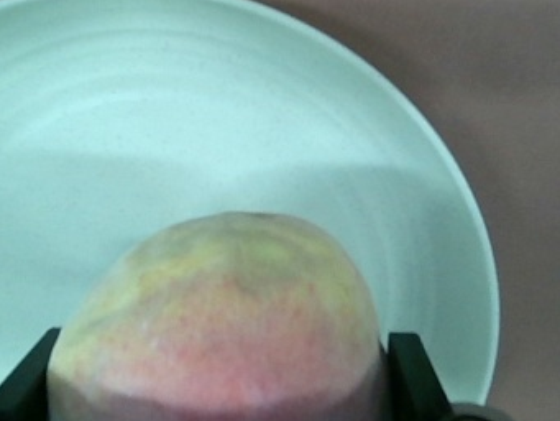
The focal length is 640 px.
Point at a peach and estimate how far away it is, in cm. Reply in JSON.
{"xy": [215, 380], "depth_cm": 11.2}
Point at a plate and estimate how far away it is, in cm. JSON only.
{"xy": [63, 122], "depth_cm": 20.8}
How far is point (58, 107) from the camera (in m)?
0.21
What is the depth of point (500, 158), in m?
0.21
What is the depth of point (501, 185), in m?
0.22
